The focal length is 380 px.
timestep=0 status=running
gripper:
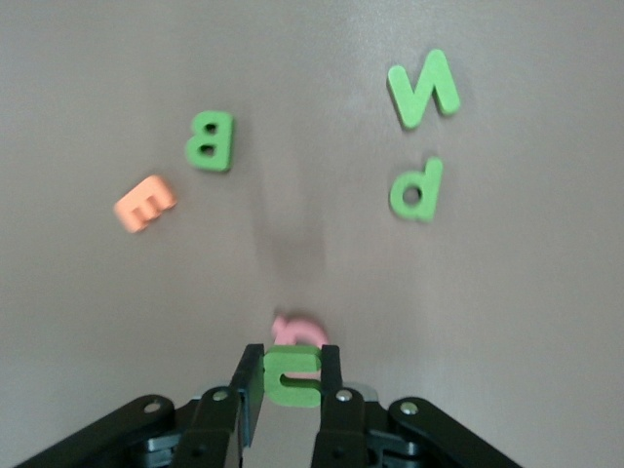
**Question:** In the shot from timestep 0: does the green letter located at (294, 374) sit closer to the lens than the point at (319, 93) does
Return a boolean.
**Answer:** true

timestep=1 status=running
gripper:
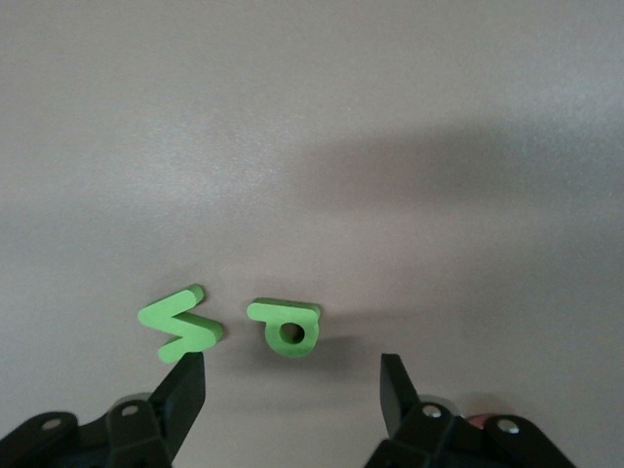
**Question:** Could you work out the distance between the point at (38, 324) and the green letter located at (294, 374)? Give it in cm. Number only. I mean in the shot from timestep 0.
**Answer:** 19.8

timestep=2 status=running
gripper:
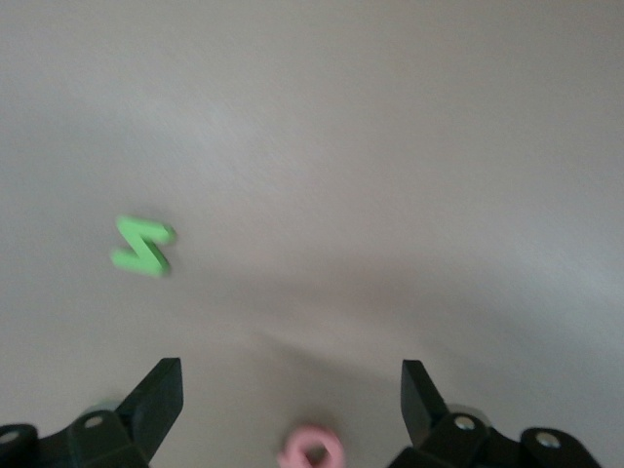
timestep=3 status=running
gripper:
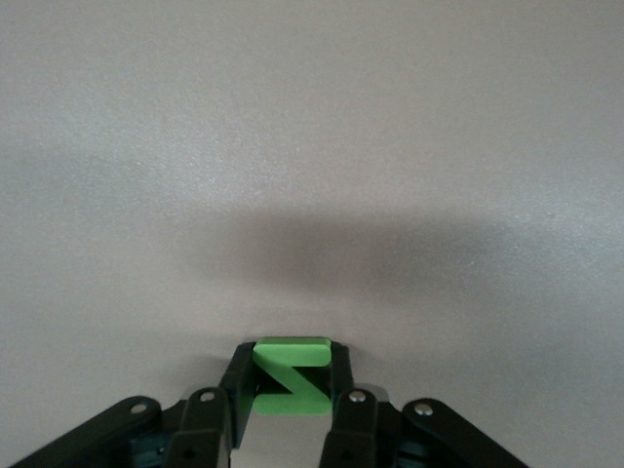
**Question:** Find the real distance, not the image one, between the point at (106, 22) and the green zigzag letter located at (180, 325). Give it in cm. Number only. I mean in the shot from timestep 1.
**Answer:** 13.8

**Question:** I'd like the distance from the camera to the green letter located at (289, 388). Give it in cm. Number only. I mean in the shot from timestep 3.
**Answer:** 14.9

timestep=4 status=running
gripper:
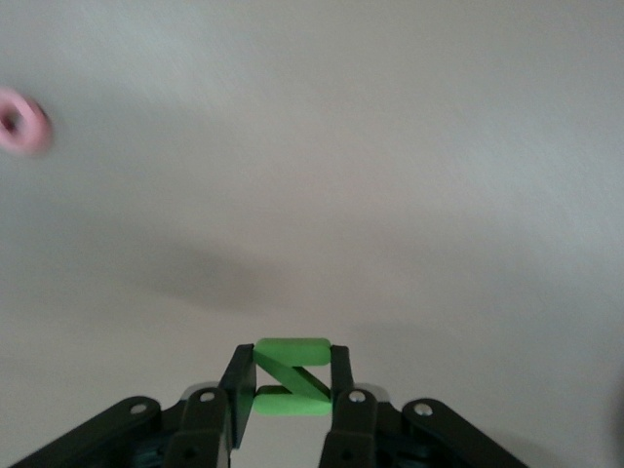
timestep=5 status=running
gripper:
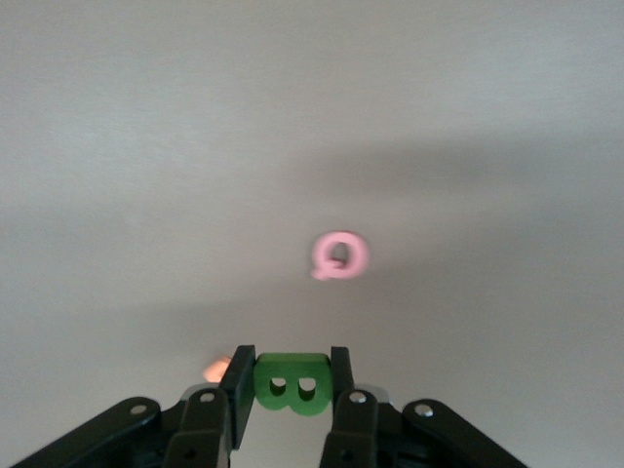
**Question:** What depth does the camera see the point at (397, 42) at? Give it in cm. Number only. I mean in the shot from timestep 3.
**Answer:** 15.0

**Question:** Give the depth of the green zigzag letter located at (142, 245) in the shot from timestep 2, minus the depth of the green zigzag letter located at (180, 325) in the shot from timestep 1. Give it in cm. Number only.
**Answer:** 4.9

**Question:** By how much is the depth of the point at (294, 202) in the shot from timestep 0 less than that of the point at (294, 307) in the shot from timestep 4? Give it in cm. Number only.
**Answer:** 3.4

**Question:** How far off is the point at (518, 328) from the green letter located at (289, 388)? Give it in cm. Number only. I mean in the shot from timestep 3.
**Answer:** 10.0

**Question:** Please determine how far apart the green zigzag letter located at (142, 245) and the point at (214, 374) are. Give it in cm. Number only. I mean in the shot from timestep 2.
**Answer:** 9.1

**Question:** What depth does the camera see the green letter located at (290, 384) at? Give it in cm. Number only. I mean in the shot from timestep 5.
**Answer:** 14.9

